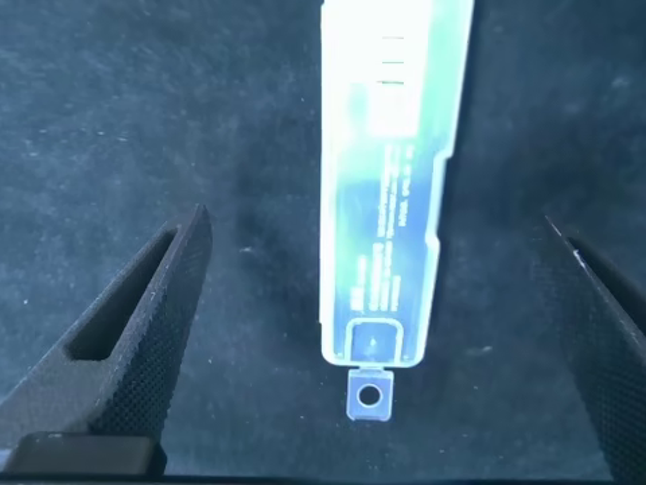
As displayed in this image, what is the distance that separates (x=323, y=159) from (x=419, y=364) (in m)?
0.089

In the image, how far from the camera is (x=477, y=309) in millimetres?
153

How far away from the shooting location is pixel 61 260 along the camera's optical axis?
0.156 metres

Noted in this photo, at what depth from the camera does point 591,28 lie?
0.368ft

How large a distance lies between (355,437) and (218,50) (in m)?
0.156

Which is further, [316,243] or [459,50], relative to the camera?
[316,243]

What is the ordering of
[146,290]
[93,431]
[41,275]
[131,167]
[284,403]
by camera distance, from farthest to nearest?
[284,403] > [41,275] > [131,167] > [146,290] > [93,431]

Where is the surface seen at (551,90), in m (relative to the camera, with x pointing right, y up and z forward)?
(0.064, 0.042, 0.120)

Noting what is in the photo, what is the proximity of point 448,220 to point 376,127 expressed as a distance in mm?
41

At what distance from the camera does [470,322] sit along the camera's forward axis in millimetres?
156

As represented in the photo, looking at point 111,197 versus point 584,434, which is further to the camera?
point 584,434

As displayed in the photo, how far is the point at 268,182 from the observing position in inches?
5.42

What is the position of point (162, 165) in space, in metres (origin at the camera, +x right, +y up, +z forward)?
(-0.050, 0.024, 0.138)

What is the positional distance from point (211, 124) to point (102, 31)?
0.122ft

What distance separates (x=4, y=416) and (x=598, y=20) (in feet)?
0.506

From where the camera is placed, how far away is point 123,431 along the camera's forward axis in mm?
75

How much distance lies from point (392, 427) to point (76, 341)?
13.8 cm

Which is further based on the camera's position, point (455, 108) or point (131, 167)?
point (131, 167)

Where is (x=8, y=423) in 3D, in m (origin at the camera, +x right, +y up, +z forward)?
(-0.048, -0.028, 0.067)

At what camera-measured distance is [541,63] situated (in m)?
0.117

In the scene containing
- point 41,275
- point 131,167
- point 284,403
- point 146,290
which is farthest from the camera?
point 284,403

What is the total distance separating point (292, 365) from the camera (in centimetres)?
17.0

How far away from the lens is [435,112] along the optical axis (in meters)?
0.114
